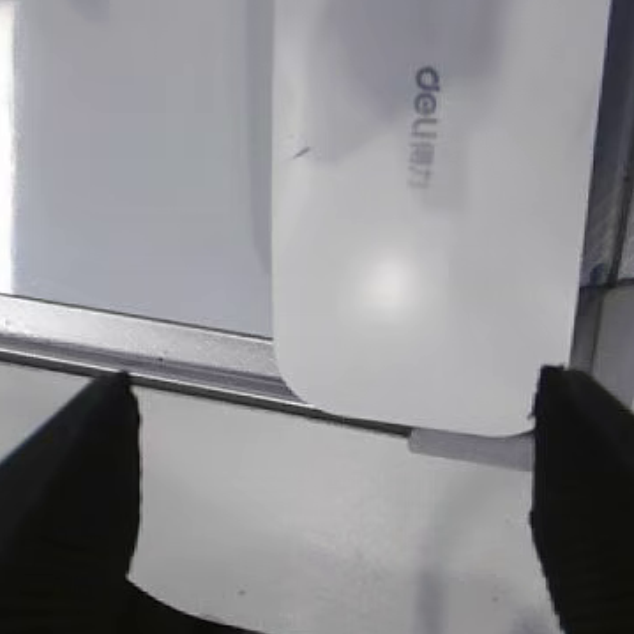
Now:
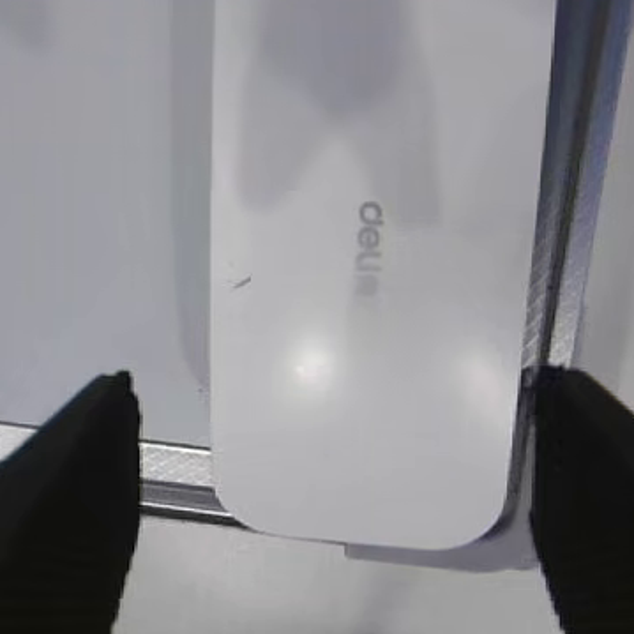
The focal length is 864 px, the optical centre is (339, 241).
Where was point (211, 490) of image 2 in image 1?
[280, 380]
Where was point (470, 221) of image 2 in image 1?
[529, 86]
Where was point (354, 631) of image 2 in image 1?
[422, 543]
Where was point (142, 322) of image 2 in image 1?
[218, 216]
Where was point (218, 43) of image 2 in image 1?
out of view
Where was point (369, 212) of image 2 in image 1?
[426, 78]
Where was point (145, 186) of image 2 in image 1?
[222, 80]
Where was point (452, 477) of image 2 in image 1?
[511, 361]
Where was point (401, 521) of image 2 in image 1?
[459, 407]
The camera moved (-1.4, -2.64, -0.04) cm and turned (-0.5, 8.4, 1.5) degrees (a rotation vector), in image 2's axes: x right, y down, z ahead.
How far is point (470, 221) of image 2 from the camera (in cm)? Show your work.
Same point in image 1: (529, 86)
Lens distortion: small
Without the rotation = (529, 86) rotated by (0.5, -8.4, -1.5) degrees = (396, 78)
Parallax in y = 78 - 221 = -143 px
Pixels from centre = 78 - 241 = -163 px
Depth = (focal length * move down - pixels from centre * move ahead) / parallax = (864 * (-2.64) - (-163) * (-0.04)) / (-143) = (-2280.96 - 6.52) / (-143) = -2287.48 / (-143) = 16.0 cm
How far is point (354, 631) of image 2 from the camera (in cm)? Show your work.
Same point in image 1: (422, 543)
Lens distortion: small
Without the rotation = (422, 543) rotated by (0.5, -8.4, -1.5) degrees = (303, 533)
Parallax in y = 533 - 631 = -98 px
Pixels from centre = 533 - 241 = 292 px
Depth = (focal length * move down - pixels from centre * move ahead) / parallax = (864 * (-2.64) - 292 * (-0.04)) / (-98) = (-2280.96 - (-11.68)) / (-98) = -2269.28 / (-98) = 23.2 cm
